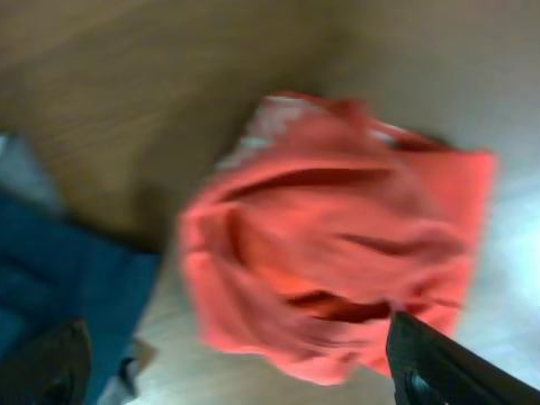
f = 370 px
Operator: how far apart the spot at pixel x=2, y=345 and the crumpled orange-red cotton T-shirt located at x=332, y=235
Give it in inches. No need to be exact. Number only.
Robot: 9
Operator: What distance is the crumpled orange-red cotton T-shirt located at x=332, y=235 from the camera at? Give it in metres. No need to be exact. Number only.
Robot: 0.23
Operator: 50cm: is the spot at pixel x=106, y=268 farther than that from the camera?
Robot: No
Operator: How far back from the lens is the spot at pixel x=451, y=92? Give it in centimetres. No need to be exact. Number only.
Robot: 30
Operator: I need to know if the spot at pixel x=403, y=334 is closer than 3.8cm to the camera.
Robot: No
